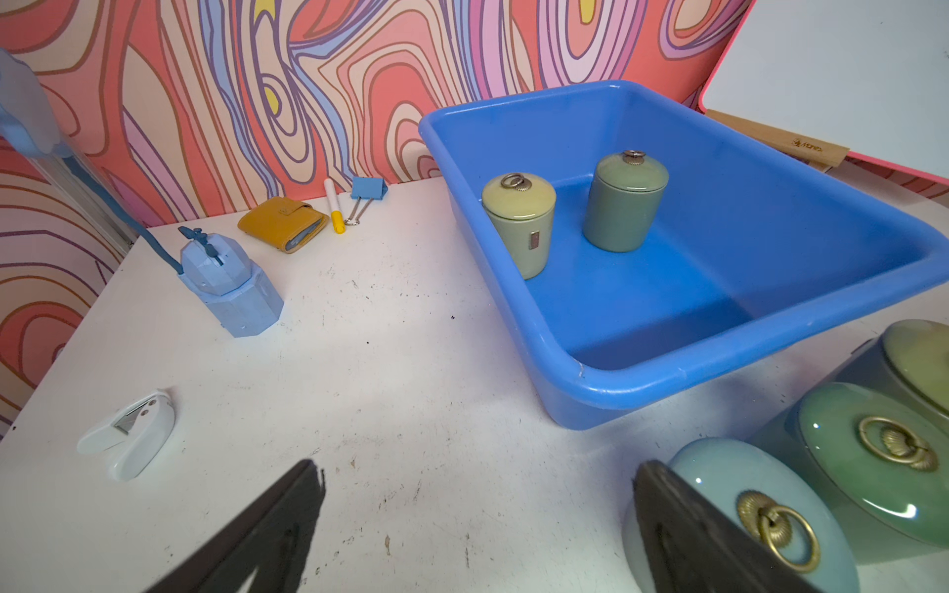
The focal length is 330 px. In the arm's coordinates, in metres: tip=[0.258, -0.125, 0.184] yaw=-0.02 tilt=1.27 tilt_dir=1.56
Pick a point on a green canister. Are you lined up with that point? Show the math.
Green canister: pixel (832, 446)
Spot straight below the gripper: (484, 579)
Error right in the image ~ 0.192 m
Error up in the image ~ 0.042 m
Image right, in the arm's axes = (cos(yaw), sin(yaw)) = (cos(-0.02), sin(-0.02)) = (1.000, -0.020)
Image up, in the arm's axes = (-sin(yaw), cos(yaw)) = (0.020, 1.000)
Move = error right * image right + error up * image up = 0.192 * (1.000, -0.020) + 0.042 * (0.020, 1.000) = (0.193, 0.038) m
Goal = tip + move = (0.258, -0.125) + (0.193, 0.038) = (0.451, -0.087) m
Distance to move = sqrt(0.193**2 + 0.038**2) = 0.197 m
Lined up (within 0.02 m)? 0.197 >= 0.02, so no
